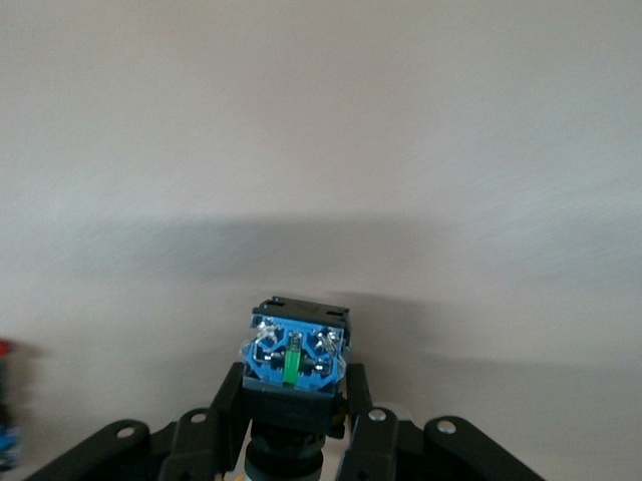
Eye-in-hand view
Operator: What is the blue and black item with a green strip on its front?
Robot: It appears to be a small electrical switch or contact component.
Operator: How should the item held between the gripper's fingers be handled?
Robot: It should be gripped gently by its sides so that its plastic housing and exposed parts are not damaged.
Operator: Is the surface at (499, 225) more in the foreground than the point @ (293, 352)? Reply YES or NO.
Robot: NO
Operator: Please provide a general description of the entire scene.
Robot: A black gripper with two jointed fingers holds a small component above a plain, pale surface. Soft shadows fall across the surface, and part of another object is visible at the left edge.
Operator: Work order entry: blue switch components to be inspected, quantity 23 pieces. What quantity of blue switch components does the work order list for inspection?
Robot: The work order lists 23 pieces.
